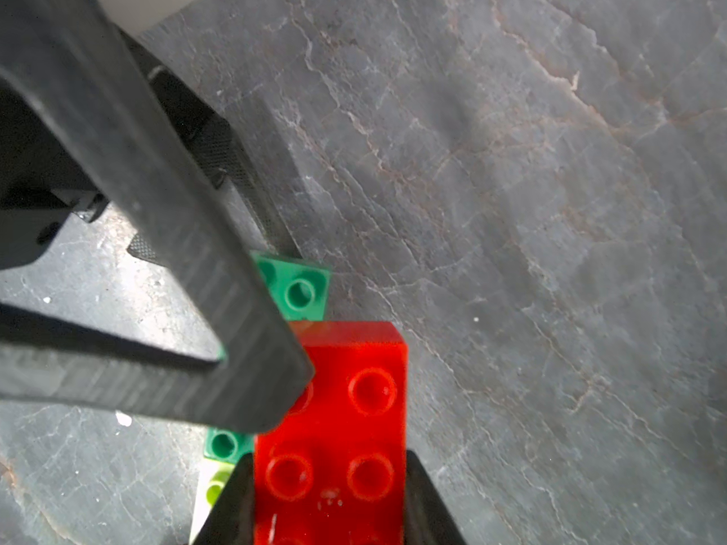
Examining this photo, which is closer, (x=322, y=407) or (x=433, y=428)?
(x=322, y=407)

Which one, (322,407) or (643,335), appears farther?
(643,335)

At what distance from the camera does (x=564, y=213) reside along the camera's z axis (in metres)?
0.179

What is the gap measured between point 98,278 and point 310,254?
10.4 centimetres

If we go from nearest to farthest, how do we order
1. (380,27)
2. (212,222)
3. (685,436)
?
(212,222), (380,27), (685,436)

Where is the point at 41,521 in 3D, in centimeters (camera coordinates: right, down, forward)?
(-16.3, 11.7, 18.1)

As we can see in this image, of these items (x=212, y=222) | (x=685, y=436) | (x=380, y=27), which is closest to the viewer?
(x=212, y=222)

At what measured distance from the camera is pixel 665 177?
0.588 feet

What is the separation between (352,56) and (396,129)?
0.037m

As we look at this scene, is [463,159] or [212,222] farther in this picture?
[463,159]

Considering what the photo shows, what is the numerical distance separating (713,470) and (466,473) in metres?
0.110

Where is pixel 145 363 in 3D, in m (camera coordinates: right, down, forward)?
(-0.036, 0.014, 0.060)

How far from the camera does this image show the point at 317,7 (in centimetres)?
16.7

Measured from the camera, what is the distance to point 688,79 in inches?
6.94

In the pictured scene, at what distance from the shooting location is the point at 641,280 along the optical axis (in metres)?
0.183

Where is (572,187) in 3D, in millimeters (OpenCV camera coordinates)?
(93, -36, 178)

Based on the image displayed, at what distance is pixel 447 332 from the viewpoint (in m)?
0.181

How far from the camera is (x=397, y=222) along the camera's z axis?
6.94 inches

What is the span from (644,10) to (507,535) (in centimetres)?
22.9

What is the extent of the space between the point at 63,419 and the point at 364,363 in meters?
0.186

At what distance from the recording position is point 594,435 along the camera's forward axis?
7.39 inches

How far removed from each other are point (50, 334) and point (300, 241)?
0.121 metres

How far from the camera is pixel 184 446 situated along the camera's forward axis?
18.1 centimetres
